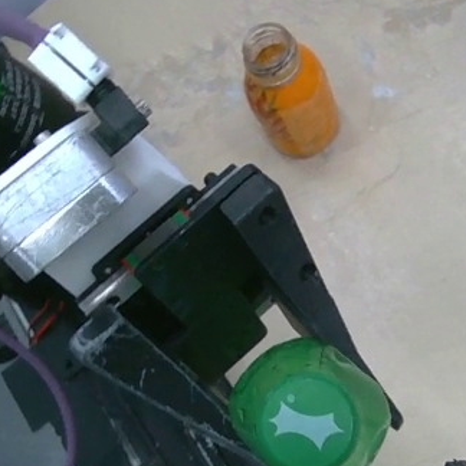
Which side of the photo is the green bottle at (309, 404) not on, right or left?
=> left
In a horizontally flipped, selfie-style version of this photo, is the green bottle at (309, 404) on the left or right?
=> left
